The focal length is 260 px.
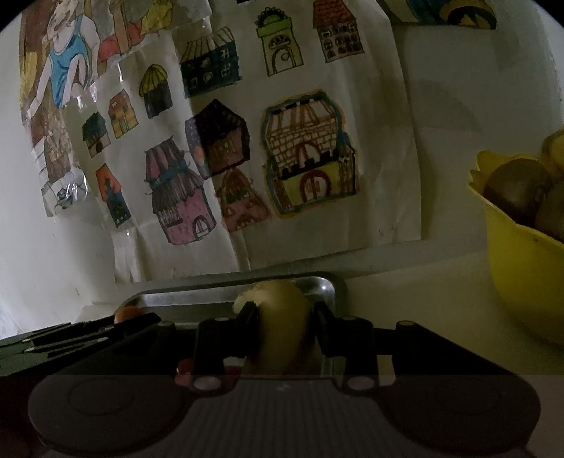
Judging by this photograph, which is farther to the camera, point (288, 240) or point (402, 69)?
point (288, 240)

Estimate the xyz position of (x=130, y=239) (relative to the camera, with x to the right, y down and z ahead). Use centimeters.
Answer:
(-19.7, -0.5, 29.2)

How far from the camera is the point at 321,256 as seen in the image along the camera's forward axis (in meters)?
0.265

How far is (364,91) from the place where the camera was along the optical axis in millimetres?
188

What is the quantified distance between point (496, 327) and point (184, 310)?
0.324 m

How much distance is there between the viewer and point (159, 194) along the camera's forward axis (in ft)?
0.849

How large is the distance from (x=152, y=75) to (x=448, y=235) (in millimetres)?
343

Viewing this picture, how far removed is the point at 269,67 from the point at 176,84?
8.9 cm

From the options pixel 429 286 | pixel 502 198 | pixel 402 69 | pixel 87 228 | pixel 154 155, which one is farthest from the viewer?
pixel 87 228

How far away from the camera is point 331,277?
25.2cm

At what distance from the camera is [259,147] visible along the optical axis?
221 millimetres

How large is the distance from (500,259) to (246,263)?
234 mm

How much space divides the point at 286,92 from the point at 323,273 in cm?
17.6

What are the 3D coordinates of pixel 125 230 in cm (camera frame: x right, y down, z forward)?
(-20.5, -1.6, 29.1)

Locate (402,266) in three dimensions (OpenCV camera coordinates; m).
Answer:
(0.122, 0.025, 0.252)

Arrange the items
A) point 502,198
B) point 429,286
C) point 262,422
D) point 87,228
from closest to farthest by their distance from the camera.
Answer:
point 262,422 → point 502,198 → point 429,286 → point 87,228

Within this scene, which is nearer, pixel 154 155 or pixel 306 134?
pixel 306 134

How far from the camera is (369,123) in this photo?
20.0cm

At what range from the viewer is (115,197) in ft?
0.897

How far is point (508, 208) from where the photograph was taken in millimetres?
116

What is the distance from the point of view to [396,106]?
0.625 feet

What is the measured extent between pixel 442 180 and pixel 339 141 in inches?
4.25
